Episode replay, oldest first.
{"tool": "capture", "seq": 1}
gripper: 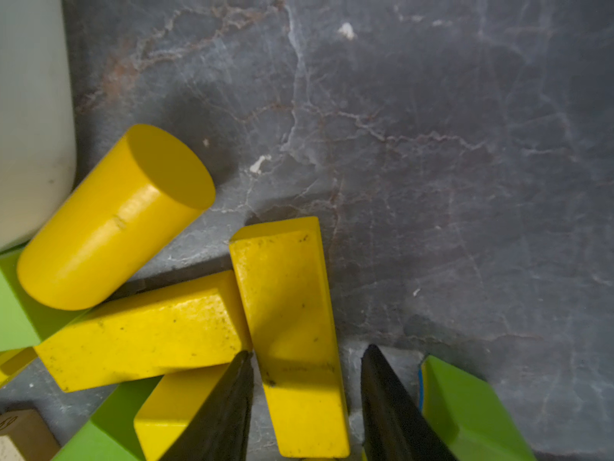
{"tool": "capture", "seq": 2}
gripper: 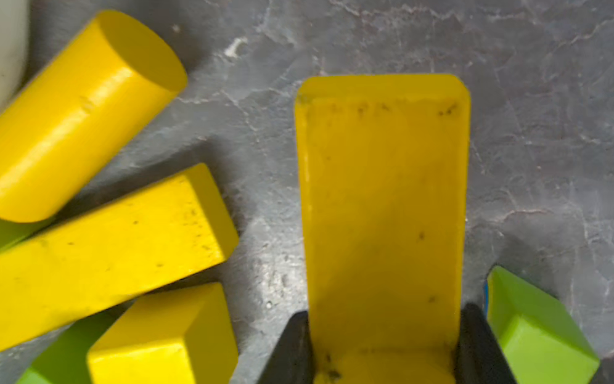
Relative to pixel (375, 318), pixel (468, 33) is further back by 0.035 m.
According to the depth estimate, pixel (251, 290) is 0.164 m from the camera.
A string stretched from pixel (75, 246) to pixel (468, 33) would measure 0.142 m.
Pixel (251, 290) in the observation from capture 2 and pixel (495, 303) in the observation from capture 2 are 0.085 m apart.
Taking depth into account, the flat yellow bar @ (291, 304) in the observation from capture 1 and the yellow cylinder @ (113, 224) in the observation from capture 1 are 0.057 m apart.
